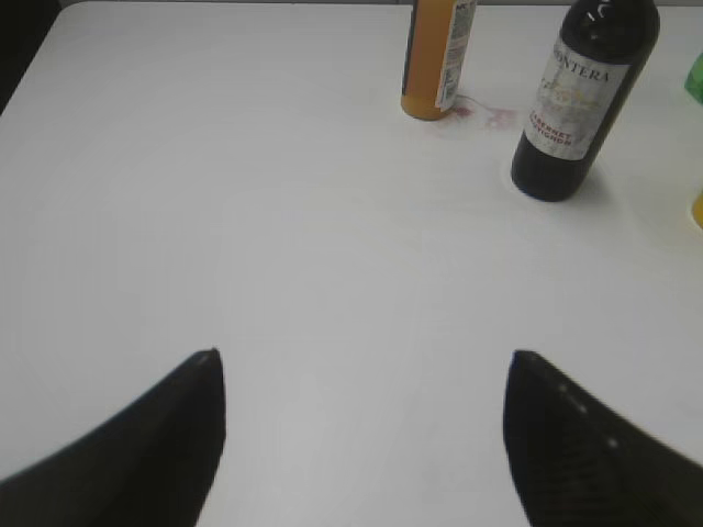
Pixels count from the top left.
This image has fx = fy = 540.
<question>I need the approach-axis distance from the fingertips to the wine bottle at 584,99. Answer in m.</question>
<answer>0.289 m.</answer>
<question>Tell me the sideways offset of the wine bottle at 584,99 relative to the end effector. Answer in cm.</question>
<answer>15.5 cm right.</answer>
